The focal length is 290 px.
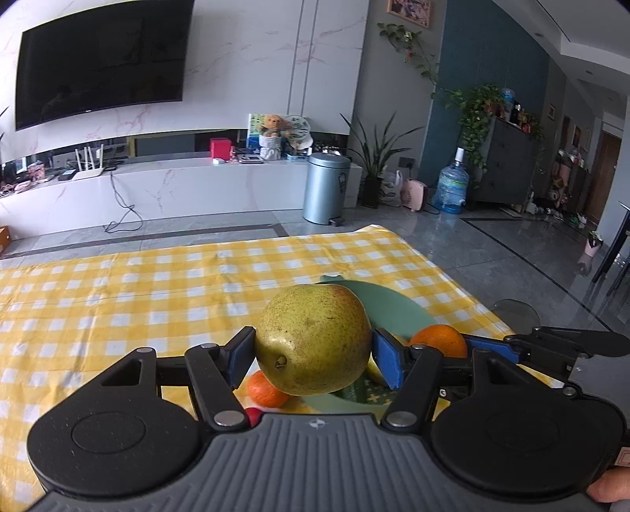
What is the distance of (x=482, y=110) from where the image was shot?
2082 mm

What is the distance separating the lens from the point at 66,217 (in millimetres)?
1258

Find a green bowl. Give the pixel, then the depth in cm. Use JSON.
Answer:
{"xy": [390, 311], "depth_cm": 38.6}

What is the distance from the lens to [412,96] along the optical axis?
6.625ft

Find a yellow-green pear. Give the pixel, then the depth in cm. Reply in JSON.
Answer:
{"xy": [311, 338], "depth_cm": 11.9}

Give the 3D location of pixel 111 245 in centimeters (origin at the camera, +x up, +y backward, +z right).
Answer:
(8.9, -124.5, -105.4)

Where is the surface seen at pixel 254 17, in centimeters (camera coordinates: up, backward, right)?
(152.5, -131.7, -38.5)

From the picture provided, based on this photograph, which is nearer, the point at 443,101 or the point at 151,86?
the point at 151,86

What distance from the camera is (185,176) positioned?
1.503 m

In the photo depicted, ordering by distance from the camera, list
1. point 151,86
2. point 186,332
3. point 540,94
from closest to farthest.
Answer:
point 186,332, point 151,86, point 540,94

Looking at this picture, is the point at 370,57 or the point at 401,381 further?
the point at 370,57

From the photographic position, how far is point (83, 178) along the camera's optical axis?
1.224m

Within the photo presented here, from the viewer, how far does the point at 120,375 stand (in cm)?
7.2

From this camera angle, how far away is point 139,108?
1.360 m

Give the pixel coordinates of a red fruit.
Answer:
(253, 415)

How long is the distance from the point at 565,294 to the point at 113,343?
2.220 meters

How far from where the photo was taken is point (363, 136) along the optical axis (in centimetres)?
204.1

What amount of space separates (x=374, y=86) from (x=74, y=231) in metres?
2.262

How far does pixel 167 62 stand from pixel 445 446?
1.867 m

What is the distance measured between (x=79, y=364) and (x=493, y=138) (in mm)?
2990
